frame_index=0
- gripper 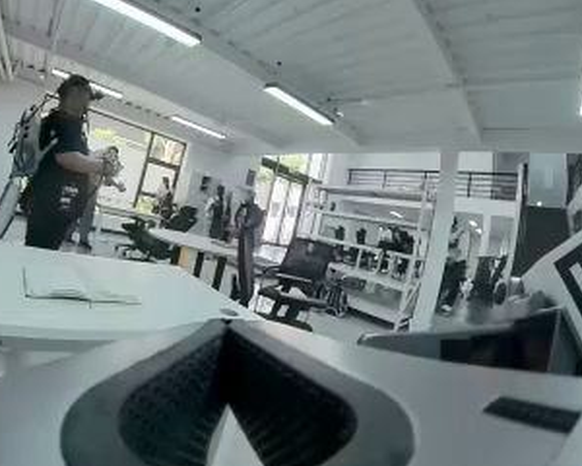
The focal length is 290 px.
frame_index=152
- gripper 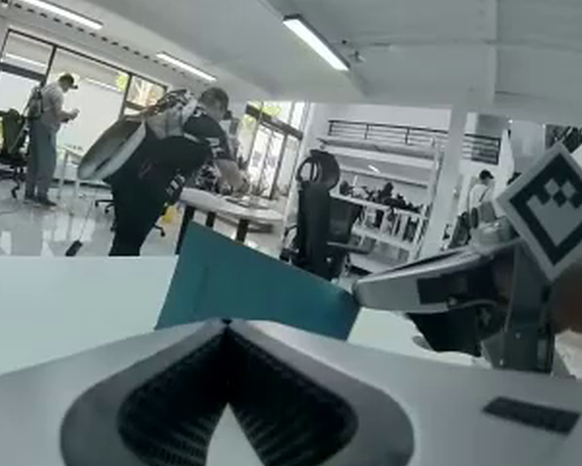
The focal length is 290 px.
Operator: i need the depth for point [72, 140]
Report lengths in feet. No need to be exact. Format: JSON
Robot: {"answer_ft": 12}
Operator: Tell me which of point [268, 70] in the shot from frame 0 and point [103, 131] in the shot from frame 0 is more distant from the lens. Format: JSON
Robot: {"answer": "point [103, 131] in the shot from frame 0"}
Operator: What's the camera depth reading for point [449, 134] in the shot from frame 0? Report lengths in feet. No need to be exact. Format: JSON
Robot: {"answer_ft": 13}
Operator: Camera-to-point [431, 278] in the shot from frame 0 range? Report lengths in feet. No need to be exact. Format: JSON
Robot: {"answer_ft": 13}
